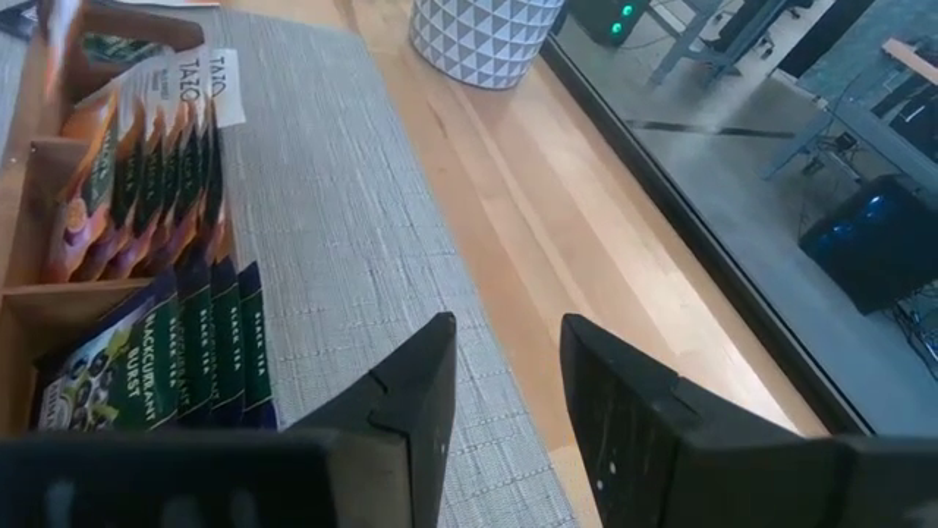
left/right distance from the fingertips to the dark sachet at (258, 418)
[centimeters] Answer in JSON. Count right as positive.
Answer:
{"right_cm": -7.6}
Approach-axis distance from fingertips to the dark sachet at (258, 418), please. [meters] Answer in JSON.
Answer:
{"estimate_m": 0.026}
